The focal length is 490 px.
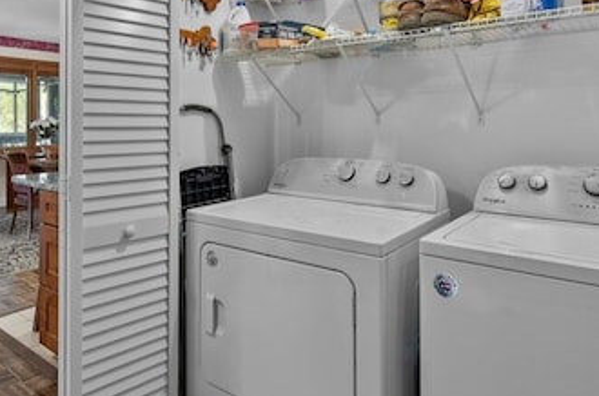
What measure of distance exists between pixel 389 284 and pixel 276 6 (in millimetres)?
1377

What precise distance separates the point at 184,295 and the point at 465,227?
921mm

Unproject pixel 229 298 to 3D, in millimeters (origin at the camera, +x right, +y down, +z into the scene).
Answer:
(-230, 309, 1577)

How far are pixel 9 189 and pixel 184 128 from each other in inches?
199

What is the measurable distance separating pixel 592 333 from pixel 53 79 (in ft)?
23.4

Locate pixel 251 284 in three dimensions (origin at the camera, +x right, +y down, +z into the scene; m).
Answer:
(-0.16, 0.25, 1.52)

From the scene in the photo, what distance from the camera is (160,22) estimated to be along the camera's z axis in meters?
1.50

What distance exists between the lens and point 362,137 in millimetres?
2103

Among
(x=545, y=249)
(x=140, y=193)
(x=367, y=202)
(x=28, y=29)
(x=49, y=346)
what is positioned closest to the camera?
(x=545, y=249)

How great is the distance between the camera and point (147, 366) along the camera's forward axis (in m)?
1.61

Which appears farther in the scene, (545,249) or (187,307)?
(187,307)

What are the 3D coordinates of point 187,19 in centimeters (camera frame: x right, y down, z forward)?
(-42, -67, 175)

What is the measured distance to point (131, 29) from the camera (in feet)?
4.62

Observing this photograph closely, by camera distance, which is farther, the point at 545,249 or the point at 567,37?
the point at 567,37

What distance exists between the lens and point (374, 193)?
1833 mm

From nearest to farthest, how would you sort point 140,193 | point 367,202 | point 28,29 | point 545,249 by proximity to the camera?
point 545,249 → point 140,193 → point 367,202 → point 28,29

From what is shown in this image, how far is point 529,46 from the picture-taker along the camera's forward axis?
1.75 meters

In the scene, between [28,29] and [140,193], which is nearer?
[140,193]

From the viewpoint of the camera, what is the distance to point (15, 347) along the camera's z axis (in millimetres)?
2428

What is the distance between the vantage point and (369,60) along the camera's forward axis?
204cm

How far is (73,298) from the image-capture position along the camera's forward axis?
136 centimetres

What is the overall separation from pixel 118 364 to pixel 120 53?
3.11 feet

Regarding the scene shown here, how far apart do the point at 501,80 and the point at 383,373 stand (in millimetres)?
1083
